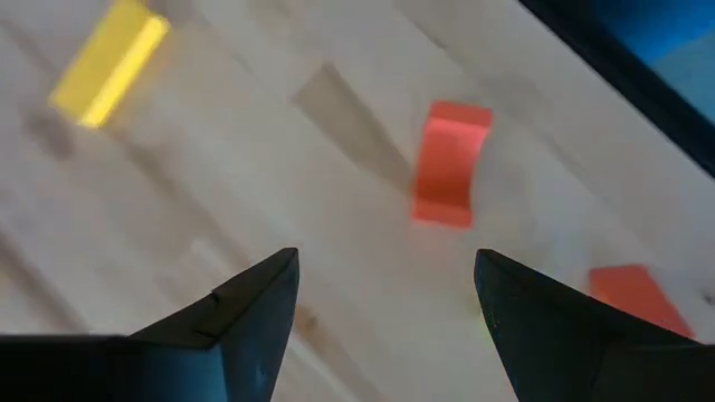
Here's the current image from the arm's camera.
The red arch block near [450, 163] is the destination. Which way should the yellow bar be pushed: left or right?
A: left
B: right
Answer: B
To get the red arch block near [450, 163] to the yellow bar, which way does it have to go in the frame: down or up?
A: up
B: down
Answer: A
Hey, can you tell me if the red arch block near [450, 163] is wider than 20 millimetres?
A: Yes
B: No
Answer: A
